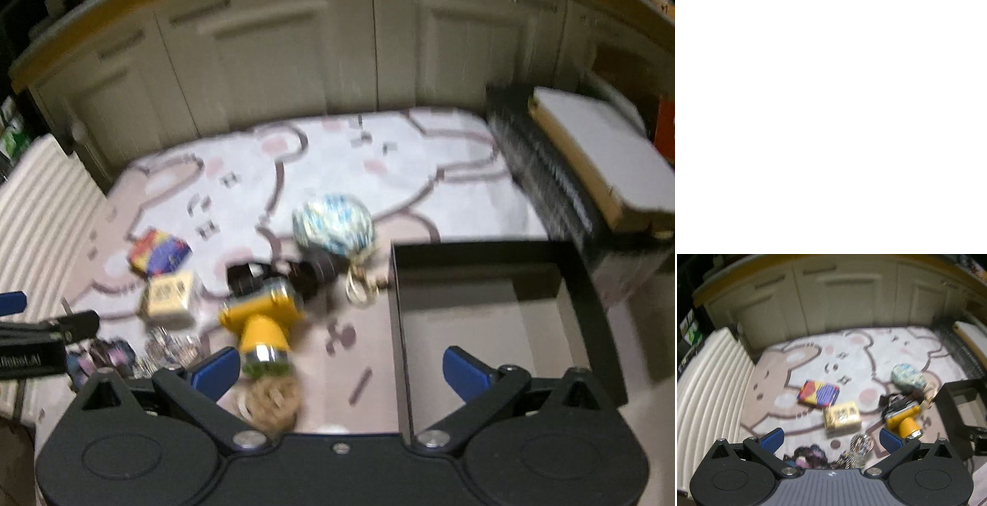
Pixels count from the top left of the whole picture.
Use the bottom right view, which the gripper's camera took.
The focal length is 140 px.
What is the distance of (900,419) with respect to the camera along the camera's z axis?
1.007 ft

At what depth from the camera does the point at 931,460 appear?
0.07m

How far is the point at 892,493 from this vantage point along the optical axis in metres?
0.05

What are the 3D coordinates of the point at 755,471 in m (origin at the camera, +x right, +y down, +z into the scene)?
(-0.040, 0.037, 0.060)

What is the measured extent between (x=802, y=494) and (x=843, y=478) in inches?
0.85

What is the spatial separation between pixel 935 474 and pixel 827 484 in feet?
0.19

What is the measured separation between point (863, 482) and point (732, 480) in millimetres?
65

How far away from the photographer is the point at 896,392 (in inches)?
14.92

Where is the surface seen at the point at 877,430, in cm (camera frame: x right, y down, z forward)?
(9.6, 7.1, 32.0)

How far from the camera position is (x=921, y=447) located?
0.08m

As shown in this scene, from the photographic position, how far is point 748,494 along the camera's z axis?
4.5 cm

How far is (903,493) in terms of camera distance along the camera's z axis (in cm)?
5.0

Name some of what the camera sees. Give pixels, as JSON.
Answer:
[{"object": "pale yellow box", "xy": [841, 416]}, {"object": "bear-print mat", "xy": [851, 355]}, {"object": "multicoloured box", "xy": [818, 392]}, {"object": "dark strap", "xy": [900, 398]}, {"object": "blue-and-white patterned ball", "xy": [908, 377]}, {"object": "white ribbed suitcase", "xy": [710, 393]}]

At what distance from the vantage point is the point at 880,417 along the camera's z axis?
0.34 metres

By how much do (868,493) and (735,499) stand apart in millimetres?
59
